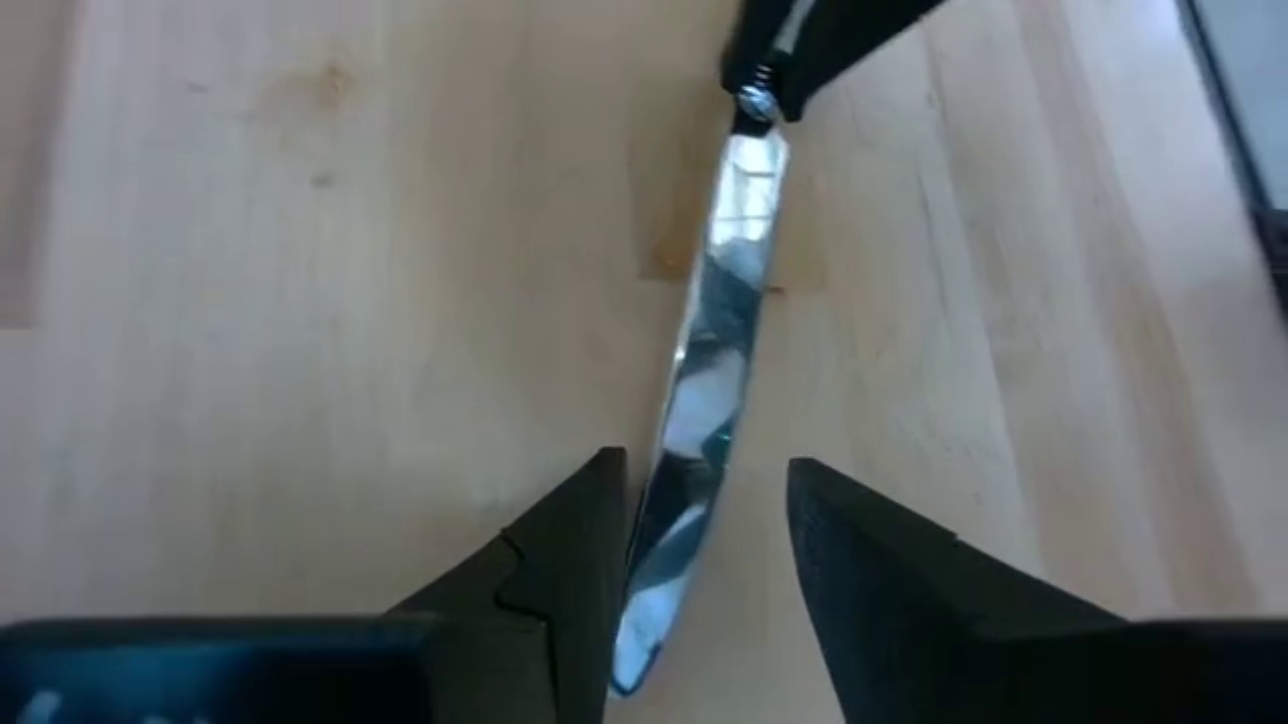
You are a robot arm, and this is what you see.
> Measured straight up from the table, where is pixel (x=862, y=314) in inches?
0
